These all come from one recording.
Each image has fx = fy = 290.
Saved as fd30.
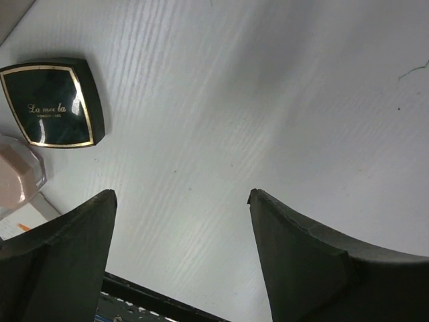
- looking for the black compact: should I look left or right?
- left
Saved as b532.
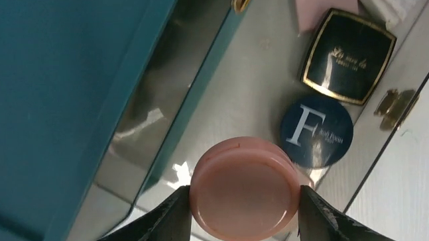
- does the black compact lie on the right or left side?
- right
